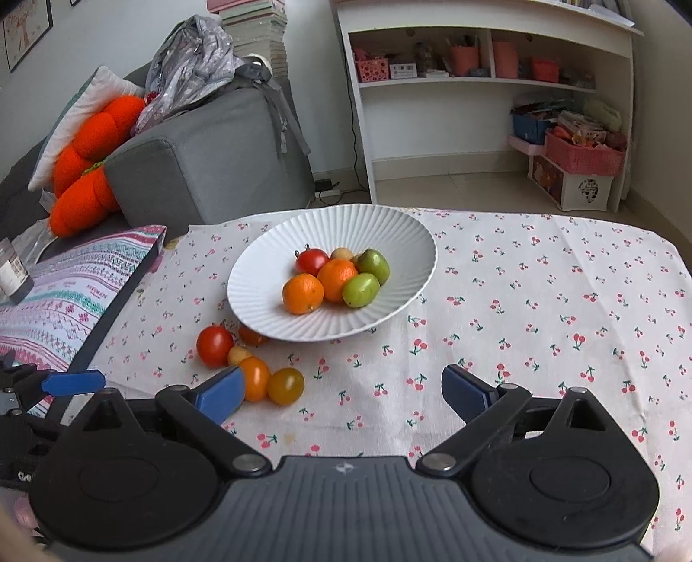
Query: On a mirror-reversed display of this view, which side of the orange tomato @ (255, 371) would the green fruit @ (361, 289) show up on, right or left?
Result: left
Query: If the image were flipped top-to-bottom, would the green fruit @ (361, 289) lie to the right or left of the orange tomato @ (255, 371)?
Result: right
